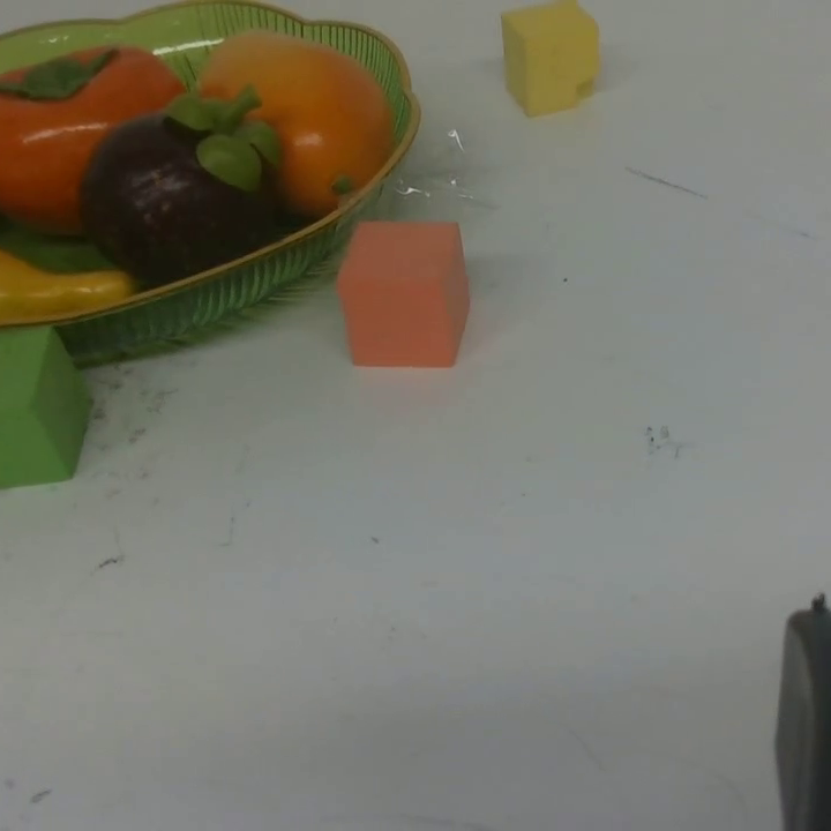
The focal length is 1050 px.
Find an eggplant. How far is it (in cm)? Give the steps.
Location: (181, 171)
Edge pixels: (83, 224), (279, 151)
Size in the image = sqrt((279 - 83)^2 + (224 - 151)^2) = 209 px
True size: about 7.4 cm
Depth = focal length * true size / size in the image = 1050 * 7.4 / 209 = 37.2 cm
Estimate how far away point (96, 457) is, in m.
0.347
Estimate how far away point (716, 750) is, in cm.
25.9
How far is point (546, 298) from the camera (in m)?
0.399
